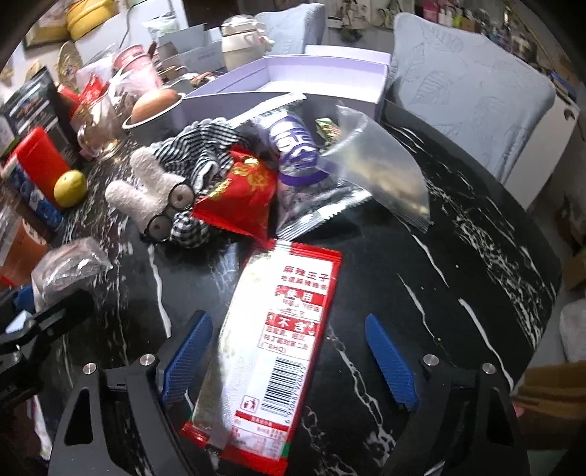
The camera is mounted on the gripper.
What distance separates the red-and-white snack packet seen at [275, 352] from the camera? 10.5 centimeters
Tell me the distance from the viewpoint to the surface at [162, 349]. 7.7 centimeters
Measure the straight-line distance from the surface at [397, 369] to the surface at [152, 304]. 15.2 centimeters
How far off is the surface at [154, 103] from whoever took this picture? 19.7 centimeters
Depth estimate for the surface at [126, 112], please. 29.4 centimeters
